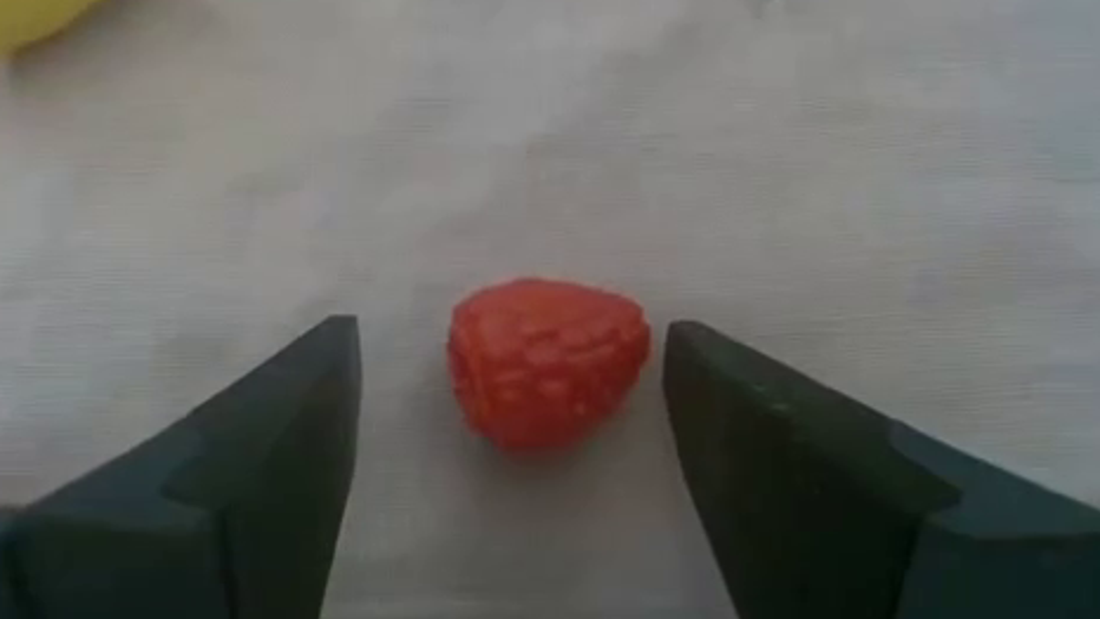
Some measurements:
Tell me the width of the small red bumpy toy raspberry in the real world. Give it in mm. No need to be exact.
28
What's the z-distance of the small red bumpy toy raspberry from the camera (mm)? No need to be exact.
104
